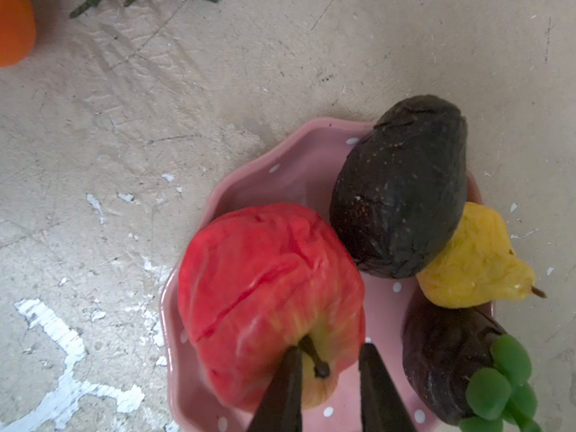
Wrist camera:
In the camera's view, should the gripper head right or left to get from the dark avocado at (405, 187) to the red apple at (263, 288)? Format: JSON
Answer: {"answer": "left"}
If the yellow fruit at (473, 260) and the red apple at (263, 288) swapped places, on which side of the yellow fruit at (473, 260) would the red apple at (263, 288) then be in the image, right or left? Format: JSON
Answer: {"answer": "right"}
